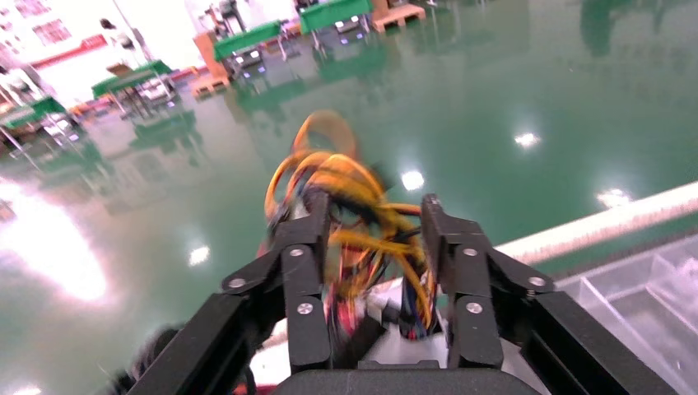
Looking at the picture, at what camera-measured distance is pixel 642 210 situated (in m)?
0.371

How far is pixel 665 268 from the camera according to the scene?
35.4cm

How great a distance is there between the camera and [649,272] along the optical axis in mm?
364

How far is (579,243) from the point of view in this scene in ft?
1.255

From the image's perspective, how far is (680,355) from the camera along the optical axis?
0.318m

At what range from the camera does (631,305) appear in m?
0.362

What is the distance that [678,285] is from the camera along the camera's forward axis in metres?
0.346

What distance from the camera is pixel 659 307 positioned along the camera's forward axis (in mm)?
353
